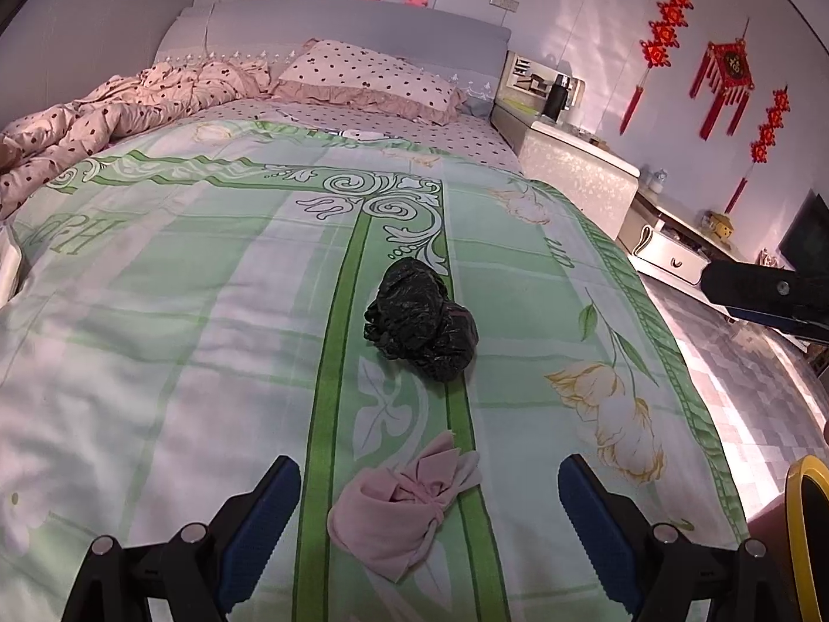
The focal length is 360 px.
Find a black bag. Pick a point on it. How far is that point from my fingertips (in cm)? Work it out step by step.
Where the fingertips would meet: pixel (430, 454), depth ≈ 13.1 cm
Black bag: pixel (423, 325), depth ≈ 21.7 cm
Ahead = object depth - fingertip depth = 21.7 - 13.1 = 8.6 cm
Right of the fingertips ≈ -0.5 cm
Down from the fingertips ≈ -5.5 cm
Total distance = √(ahead² + right² + down²) = √(8.6² + (-0.5)² + (-5.5)²) = 10.2 cm
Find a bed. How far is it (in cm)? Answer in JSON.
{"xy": [135, 361], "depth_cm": 18.7}
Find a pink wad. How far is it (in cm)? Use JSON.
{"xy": [405, 518], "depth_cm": 14.0}
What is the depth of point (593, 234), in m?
0.48
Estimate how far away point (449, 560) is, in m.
0.16
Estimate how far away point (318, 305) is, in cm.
27.0
